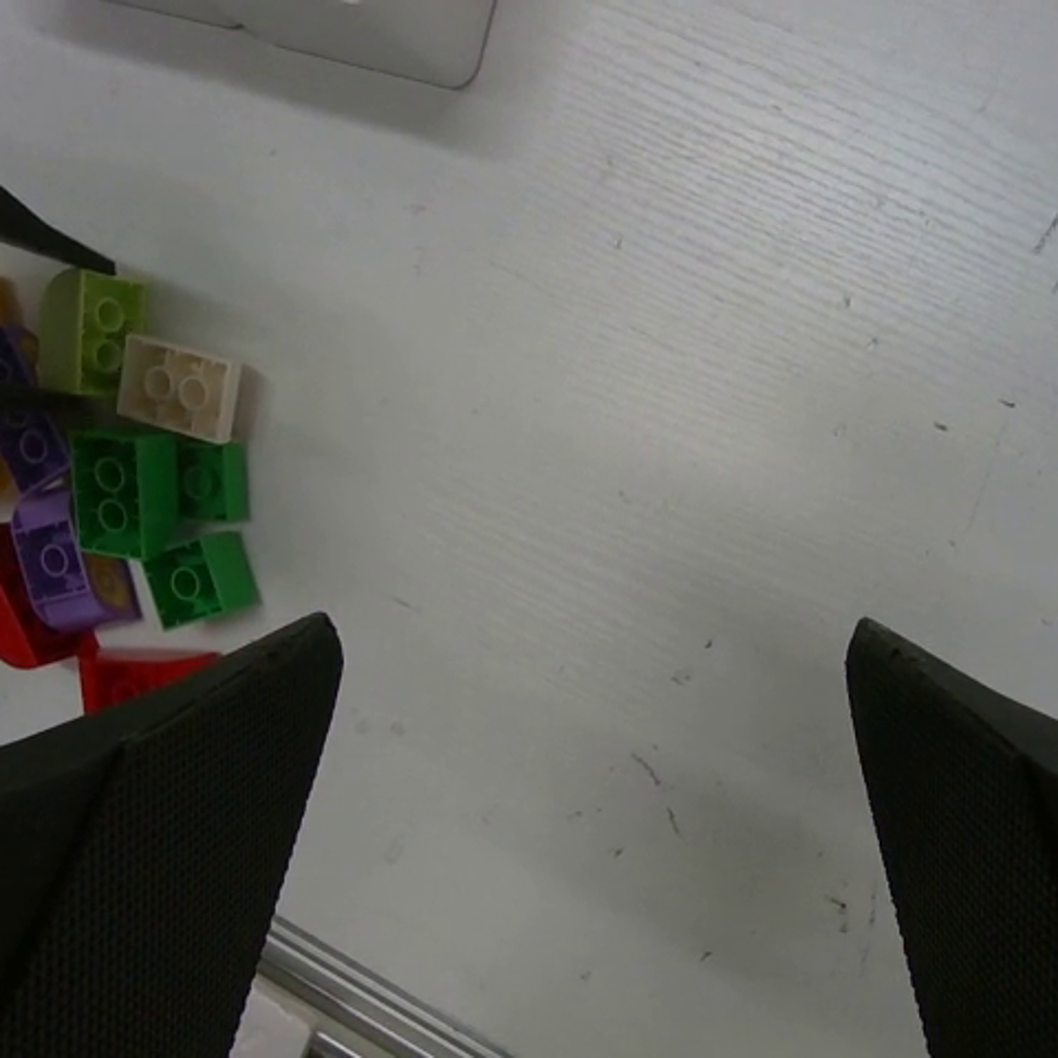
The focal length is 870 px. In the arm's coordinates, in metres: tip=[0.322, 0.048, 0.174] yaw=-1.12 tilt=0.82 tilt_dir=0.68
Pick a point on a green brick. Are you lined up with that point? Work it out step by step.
Green brick: pixel (124, 468)
Going straight down, the gripper lands at: (715, 546)
Offset right in the picture ~ -0.219 m
Offset up in the picture ~ 0.026 m
Picture right, in the arm's axes = (cos(yaw), sin(yaw)) = (cos(-1.12), sin(-1.12)) = (0.436, -0.900)
Picture up, in the arm's axes = (-sin(yaw), cos(yaw)) = (0.900, 0.436)
Move = offset right * picture right + offset up * picture up = -0.219 * (0.436, -0.900) + 0.026 * (0.900, 0.436) = (-0.072, 0.208) m
Goal = tip + move = (0.322, 0.048) + (-0.072, 0.208) = (0.250, 0.256) m
Length of the move = sqrt((-0.072)**2 + 0.208**2) = 0.220 m
Lined up (within 0.02 m)? 0.220 >= 0.02, so no
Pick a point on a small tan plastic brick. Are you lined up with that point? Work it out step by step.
Small tan plastic brick: pixel (181, 391)
Going straight down, the gripper lands at: (715, 546)
Offset right in the picture ~ -0.202 m
Offset up in the picture ~ 0.055 m
Picture right, in the arm's axes = (cos(yaw), sin(yaw)) = (cos(-1.12), sin(-1.12)) = (0.436, -0.900)
Picture up, in the arm's axes = (-sin(yaw), cos(yaw)) = (0.900, 0.436)
Move = offset right * picture right + offset up * picture up = -0.202 * (0.436, -0.900) + 0.055 * (0.900, 0.436) = (-0.039, 0.206) m
Goal = tip + move = (0.322, 0.048) + (-0.039, 0.206) = (0.283, 0.254) m
Length of the move = sqrt((-0.039)**2 + 0.206**2) = 0.210 m
Lined up (within 0.02 m)? 0.210 >= 0.02, so no
